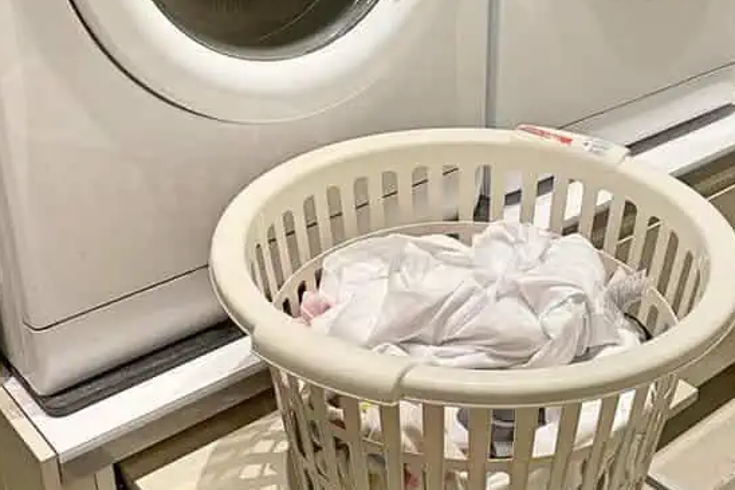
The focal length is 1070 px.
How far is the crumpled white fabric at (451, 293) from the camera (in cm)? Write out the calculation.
Opposite edges: (301, 295), (642, 293)
True size ≈ 30.5 cm
Apparent size = √((642 - 301)² + (295 - 293)²) = 341 px
Depth = focal length · true size / apparent size = 1070 · 30.5 / 341 = 95.7 cm
